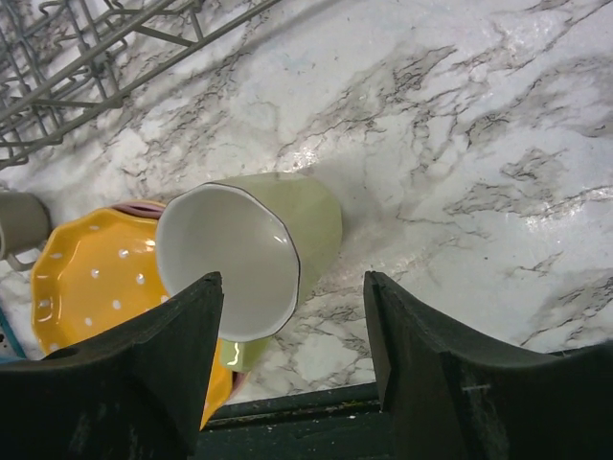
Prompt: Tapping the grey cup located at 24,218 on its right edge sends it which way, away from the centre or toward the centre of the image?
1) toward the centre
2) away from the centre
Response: 2

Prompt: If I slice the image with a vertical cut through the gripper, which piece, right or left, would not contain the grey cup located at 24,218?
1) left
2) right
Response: 2

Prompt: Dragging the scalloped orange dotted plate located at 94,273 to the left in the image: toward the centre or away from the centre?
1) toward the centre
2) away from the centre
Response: 2

